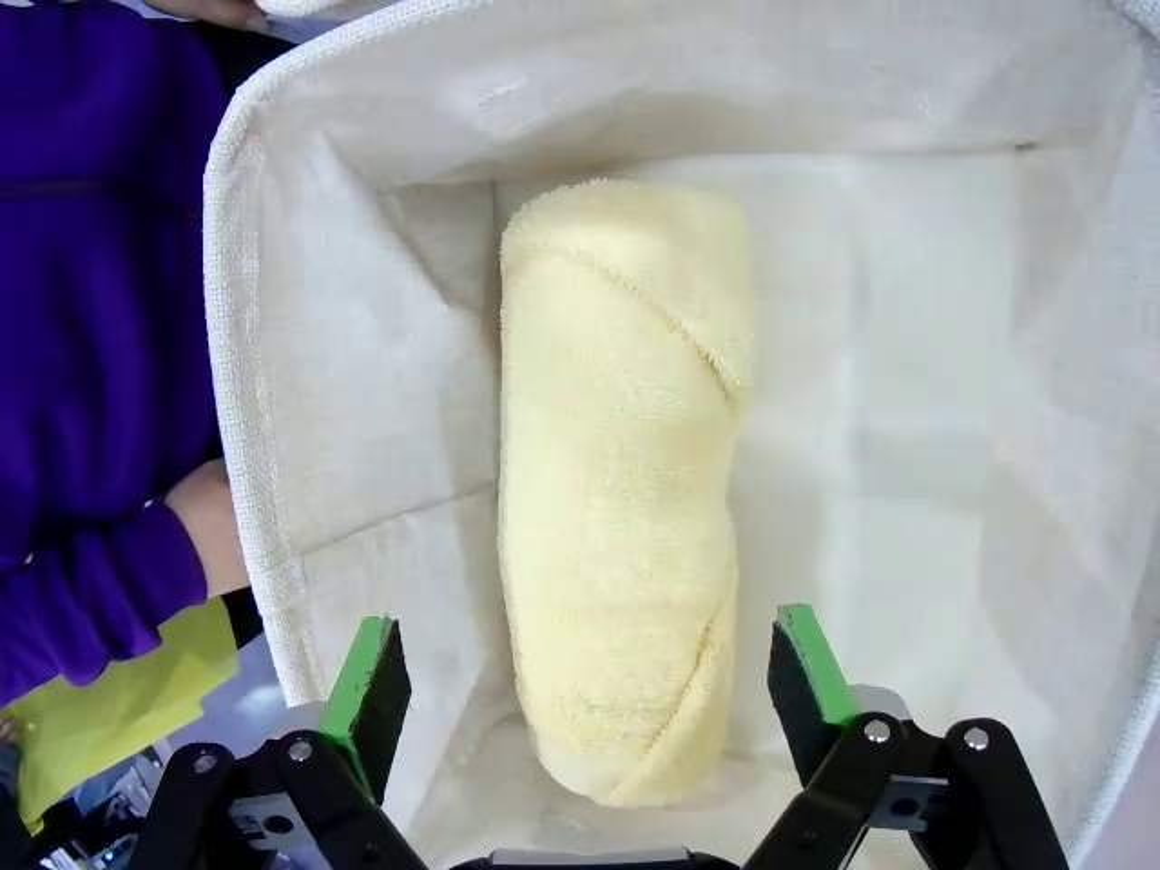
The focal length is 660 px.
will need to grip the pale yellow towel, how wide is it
7.2 cm.
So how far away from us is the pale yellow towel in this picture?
18.7 cm.
